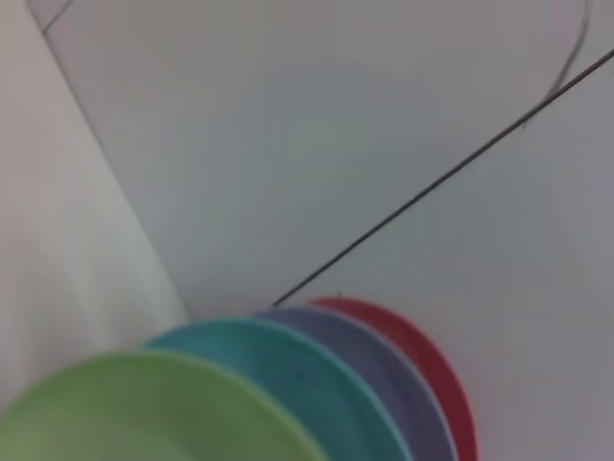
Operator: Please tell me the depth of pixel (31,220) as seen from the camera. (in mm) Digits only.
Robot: 499
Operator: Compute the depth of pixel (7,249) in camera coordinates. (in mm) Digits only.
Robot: 471
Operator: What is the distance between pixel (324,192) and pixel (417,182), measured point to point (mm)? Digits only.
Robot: 83
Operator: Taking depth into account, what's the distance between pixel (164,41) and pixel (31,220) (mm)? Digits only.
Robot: 217
